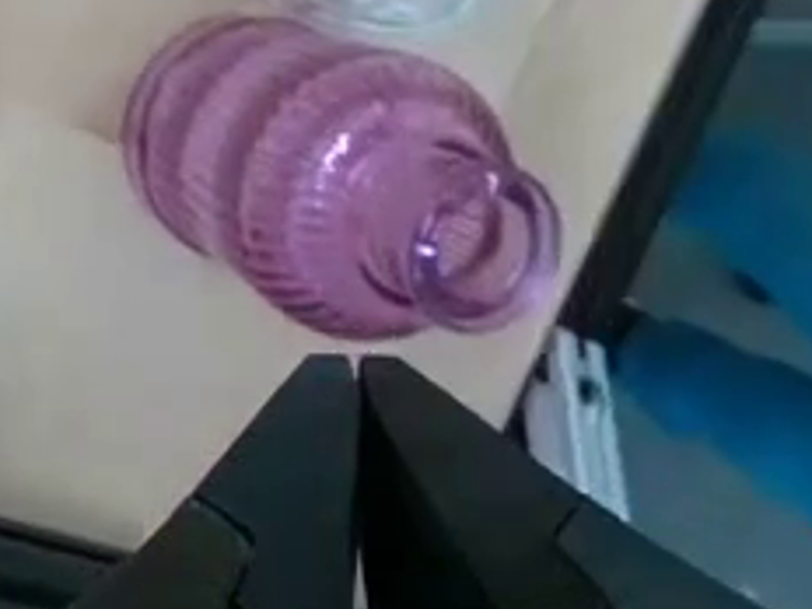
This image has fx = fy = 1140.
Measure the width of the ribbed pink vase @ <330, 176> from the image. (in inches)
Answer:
The physical width of the ribbed pink vase @ <330, 176> comes out to 2.2 inches.
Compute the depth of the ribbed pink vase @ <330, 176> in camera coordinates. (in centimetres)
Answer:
The camera sees the ribbed pink vase @ <330, 176> at a depth of 21.0 centimetres.
